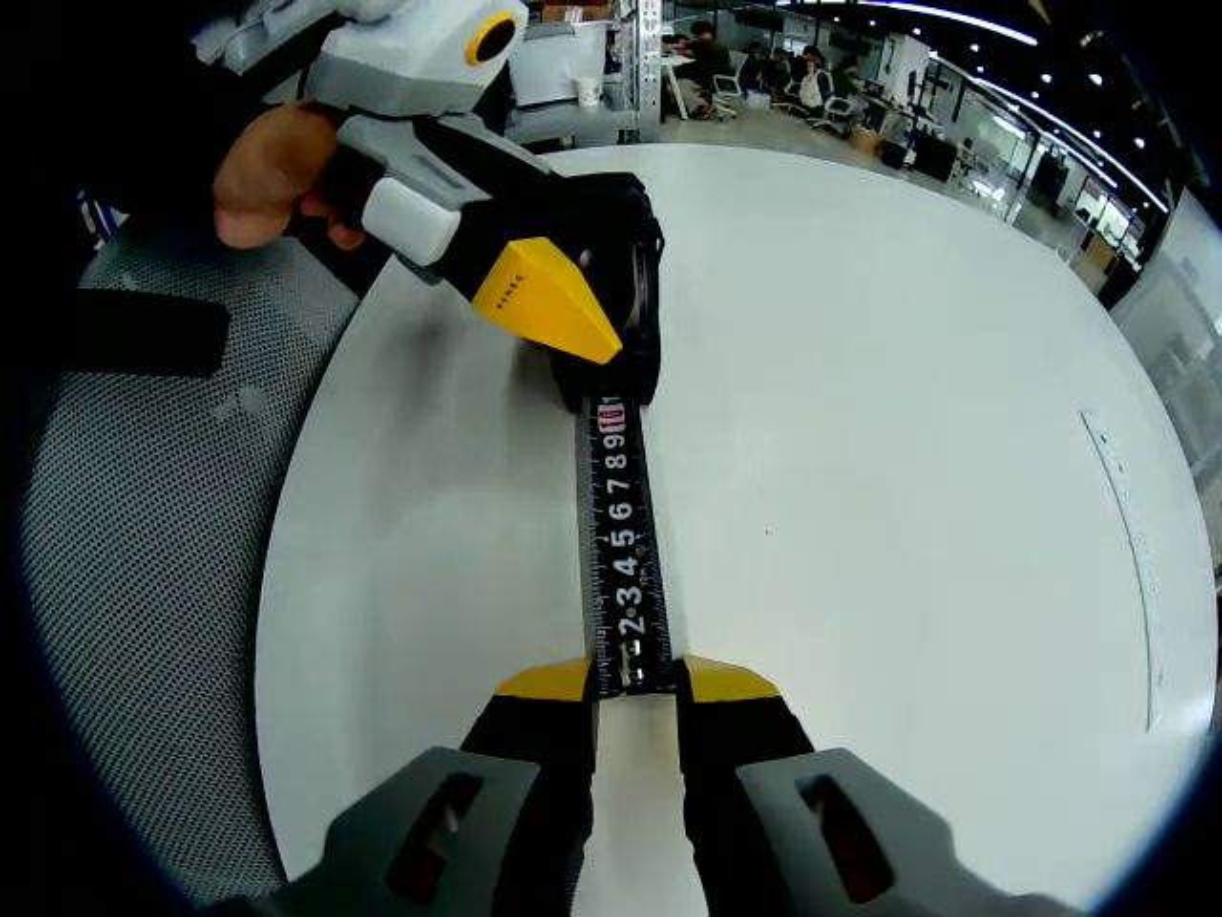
Input: How wide does the black tape measure @ <625, 600> measure?
Output: roughly 0.025 metres
